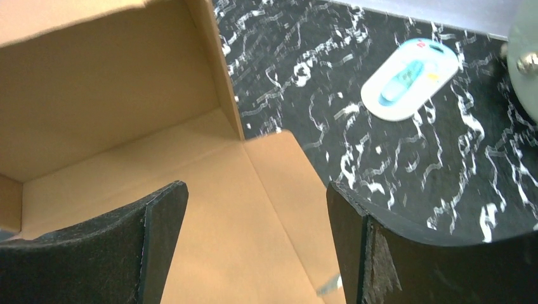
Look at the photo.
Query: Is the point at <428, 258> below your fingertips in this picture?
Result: yes
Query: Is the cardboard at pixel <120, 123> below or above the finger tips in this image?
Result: above
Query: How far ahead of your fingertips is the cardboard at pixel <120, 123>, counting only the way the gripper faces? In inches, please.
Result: 5.6 inches
